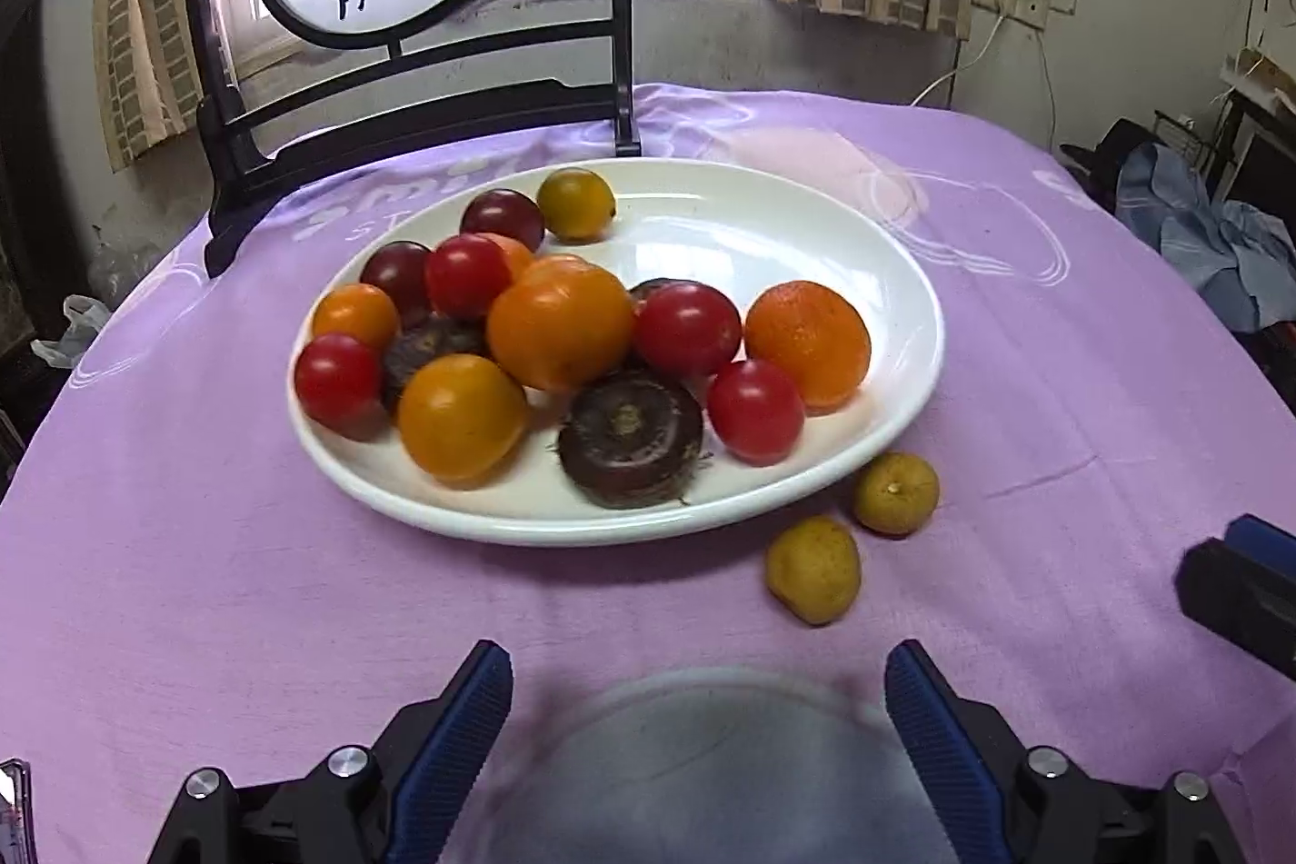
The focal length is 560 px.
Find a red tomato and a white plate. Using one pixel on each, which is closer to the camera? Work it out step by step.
Red tomato: pixel (752, 403), depth ≈ 15.4 cm
White plate: pixel (742, 231), depth ≈ 26.0 cm
Compare the depths: 15.4 < 26.0
Closer to the camera: red tomato
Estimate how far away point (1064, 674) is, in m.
0.14
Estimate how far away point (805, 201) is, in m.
0.25
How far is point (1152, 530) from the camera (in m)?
0.17
